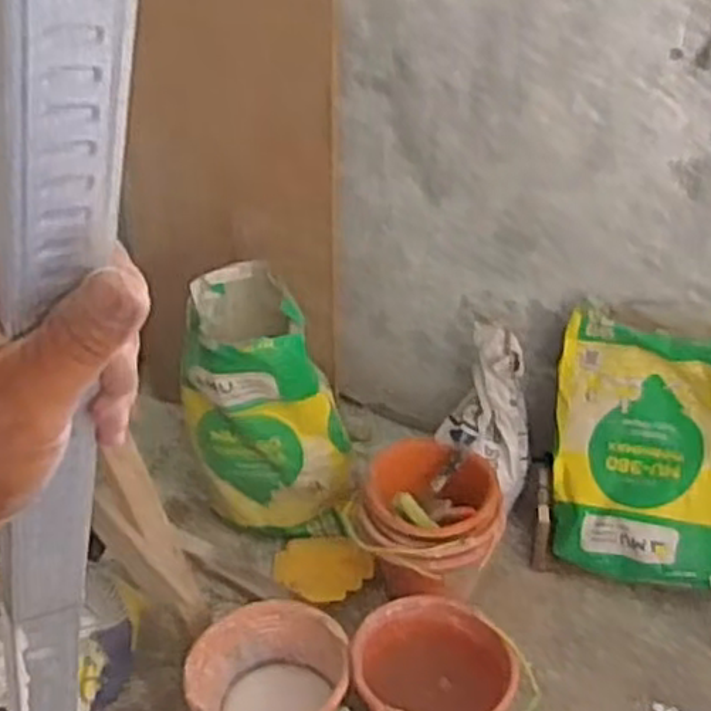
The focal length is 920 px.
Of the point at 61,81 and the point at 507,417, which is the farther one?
the point at 507,417

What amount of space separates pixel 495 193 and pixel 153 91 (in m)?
0.748

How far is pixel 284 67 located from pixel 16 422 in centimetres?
168.9

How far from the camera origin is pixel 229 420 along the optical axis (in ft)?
6.175

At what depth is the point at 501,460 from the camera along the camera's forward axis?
6.478 ft

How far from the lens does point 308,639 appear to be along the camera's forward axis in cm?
165.9

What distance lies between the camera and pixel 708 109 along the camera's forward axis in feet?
5.267

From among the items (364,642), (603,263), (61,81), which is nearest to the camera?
(61,81)

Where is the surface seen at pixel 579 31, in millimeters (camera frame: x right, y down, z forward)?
(391, -548, 1641)

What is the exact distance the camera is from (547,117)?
5.712ft

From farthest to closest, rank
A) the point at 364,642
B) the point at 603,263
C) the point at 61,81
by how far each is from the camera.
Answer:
the point at 603,263 → the point at 364,642 → the point at 61,81

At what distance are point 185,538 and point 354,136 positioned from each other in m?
0.887

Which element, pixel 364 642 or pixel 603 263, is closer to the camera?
pixel 364 642

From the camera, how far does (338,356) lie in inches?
89.35

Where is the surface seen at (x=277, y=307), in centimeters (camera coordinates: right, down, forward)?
(-15.1, -8.9, 189.7)

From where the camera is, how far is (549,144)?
176.4 cm

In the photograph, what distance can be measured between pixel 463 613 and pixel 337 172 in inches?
37.62

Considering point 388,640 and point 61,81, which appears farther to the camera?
point 388,640

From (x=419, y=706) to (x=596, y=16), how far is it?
1.204m

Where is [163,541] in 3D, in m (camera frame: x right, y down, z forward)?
(-0.323, 0.321, 1.579)

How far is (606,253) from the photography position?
1.830 meters

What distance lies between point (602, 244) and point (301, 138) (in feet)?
2.127

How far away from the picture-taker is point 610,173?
1749 millimetres
